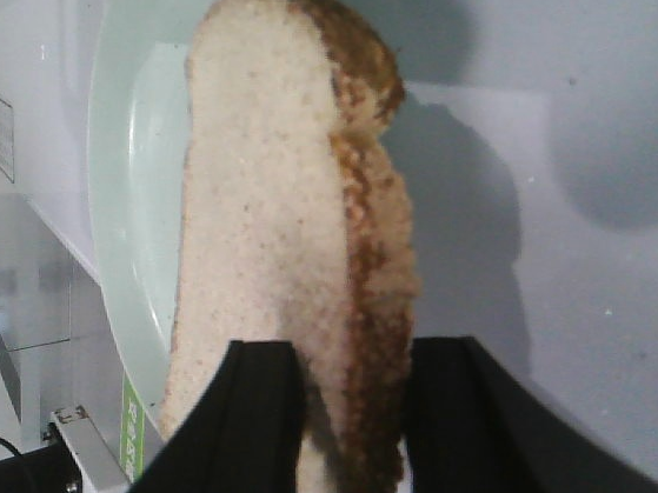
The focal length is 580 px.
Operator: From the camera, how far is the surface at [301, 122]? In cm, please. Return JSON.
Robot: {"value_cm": 10.9}
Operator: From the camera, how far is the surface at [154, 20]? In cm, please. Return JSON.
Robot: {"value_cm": 22.7}
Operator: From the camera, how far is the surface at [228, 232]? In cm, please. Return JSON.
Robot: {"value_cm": 15.0}
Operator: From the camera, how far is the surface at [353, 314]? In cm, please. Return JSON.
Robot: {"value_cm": 10.1}
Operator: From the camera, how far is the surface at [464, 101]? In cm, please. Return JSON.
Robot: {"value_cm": 12.6}
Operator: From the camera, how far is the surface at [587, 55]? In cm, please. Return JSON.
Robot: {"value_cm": 10.7}
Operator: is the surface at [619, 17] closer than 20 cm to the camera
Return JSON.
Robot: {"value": true}
